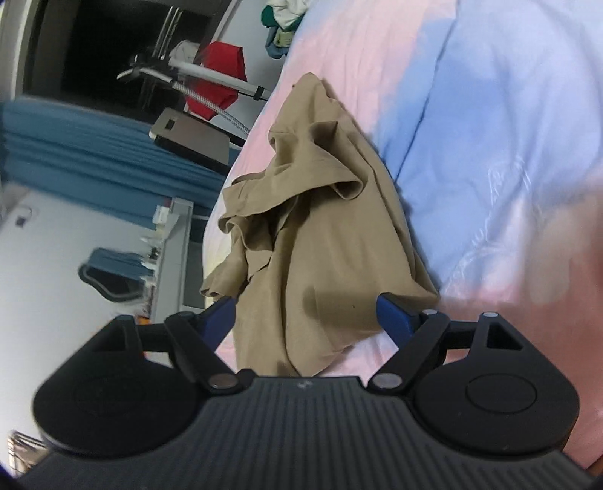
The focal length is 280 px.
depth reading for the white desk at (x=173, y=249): 1.49 meters
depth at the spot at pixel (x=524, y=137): 0.11 meters
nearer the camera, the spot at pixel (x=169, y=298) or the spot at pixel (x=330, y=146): the spot at pixel (x=330, y=146)
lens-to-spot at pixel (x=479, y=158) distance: 0.14 meters
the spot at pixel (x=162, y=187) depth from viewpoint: 1.76 meters
